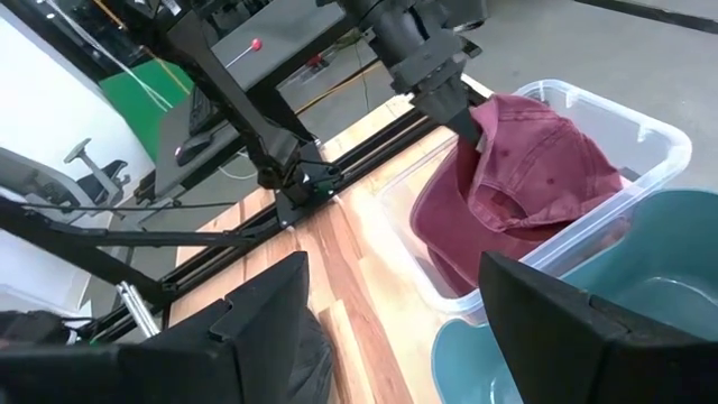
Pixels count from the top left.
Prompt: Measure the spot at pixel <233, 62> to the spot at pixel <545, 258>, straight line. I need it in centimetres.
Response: Estimated: 109.9 centimetres.

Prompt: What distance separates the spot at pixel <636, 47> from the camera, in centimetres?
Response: Close to 174.6 centimetres.

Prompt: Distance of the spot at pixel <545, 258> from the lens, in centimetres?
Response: Somewhere near 28.7 centimetres.

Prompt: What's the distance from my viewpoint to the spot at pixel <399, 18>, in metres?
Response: I'd say 0.329 metres.

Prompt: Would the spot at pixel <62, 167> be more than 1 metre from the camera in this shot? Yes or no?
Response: Yes

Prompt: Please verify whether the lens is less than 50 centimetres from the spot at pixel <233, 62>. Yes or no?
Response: No

